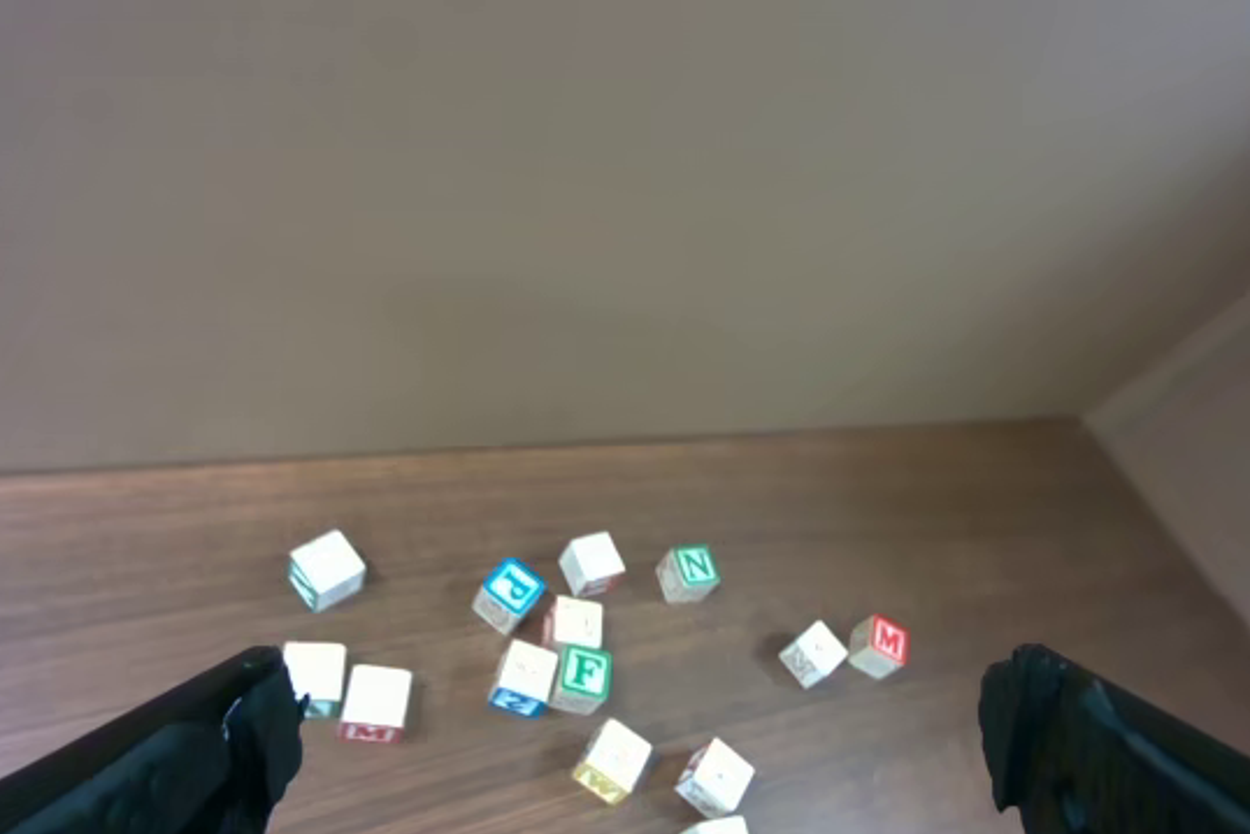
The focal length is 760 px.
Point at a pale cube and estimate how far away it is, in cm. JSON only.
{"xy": [328, 570], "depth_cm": 43.4}
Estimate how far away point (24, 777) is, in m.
0.062
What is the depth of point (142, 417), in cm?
42.5
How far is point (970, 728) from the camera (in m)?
0.572
